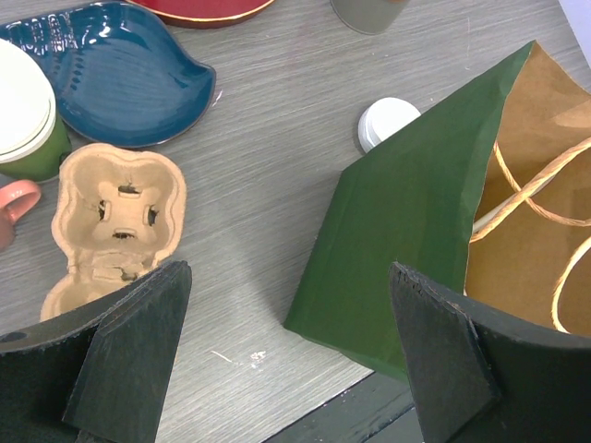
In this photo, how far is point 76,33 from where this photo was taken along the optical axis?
0.374 metres

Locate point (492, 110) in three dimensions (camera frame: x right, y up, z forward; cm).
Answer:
(10.8, 6.2, 19.8)

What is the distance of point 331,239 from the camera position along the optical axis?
14.80 inches

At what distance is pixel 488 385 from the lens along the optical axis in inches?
2.92

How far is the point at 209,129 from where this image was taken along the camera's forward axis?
1.379 ft

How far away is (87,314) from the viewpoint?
0.089 m

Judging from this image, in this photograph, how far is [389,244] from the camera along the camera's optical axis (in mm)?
252

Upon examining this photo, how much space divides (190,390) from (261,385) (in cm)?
7.4

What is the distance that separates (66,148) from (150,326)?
302mm

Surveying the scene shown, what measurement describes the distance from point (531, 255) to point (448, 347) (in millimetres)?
244

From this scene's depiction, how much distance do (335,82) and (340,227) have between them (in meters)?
0.224

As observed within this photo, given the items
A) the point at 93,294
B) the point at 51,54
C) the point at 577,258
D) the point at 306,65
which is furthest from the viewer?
the point at 306,65

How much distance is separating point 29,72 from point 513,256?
0.401m

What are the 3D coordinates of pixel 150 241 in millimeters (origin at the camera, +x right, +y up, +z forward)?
(-141, -17, 348)

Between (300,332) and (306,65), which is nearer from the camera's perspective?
(300,332)

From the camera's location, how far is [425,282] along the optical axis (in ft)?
0.375

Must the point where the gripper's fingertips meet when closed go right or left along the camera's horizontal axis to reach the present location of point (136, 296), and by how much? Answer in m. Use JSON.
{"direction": "left", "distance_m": 0.042}

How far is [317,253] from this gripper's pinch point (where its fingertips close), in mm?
260

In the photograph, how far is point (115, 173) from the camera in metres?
0.333

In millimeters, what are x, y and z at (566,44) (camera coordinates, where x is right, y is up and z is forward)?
(487, 322, 648)

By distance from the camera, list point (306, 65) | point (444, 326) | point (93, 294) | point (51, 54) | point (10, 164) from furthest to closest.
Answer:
point (306, 65)
point (51, 54)
point (93, 294)
point (10, 164)
point (444, 326)

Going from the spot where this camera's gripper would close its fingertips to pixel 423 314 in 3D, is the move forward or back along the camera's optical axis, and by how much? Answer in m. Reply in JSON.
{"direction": "back", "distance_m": 0.039}

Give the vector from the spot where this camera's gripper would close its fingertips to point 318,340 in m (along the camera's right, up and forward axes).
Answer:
(0.022, -0.082, 0.163)

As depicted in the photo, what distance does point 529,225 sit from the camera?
11.70 inches

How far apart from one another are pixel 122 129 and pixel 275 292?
0.788 ft

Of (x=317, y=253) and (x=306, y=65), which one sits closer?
(x=317, y=253)

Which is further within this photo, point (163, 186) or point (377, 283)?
point (163, 186)
